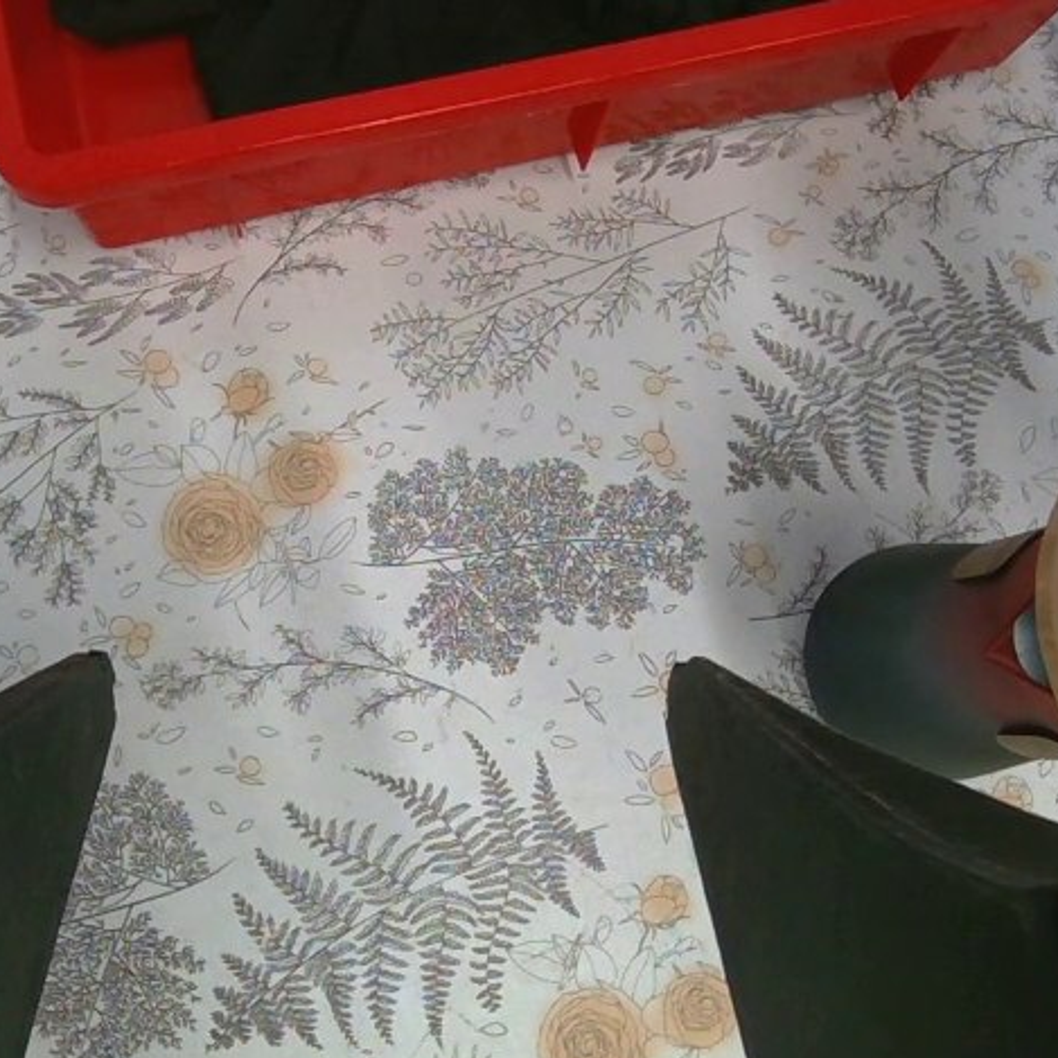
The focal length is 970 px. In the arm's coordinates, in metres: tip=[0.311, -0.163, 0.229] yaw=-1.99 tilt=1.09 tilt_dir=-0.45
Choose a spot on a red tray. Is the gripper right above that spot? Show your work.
Red tray: pixel (702, 77)
Where the gripper would land: (371, 726)
Error right in the image ≈ 0.117 m
Error up in the image ≈ 0.226 m
Image right, in the arm's axes = (cos(yaw), sin(yaw)) = (cos(-1.99), sin(-1.99)) = (-0.407, -0.913)
Image up, in the arm's axes = (-sin(yaw), cos(yaw)) = (0.913, -0.407)
Move = error right × image right + error up × image up = 0.117 × (-0.407, -0.913) + 0.226 × (0.913, -0.407) = (0.159, -0.199) m
New position = tip + move = (0.311, -0.163) + (0.159, -0.199) = (0.470, -0.362) m
Distance to move = √(0.159² + (-0.199)²) = 0.255 m
Lined up (within 0.02 m)? 0.255 ≥ 0.02, so no
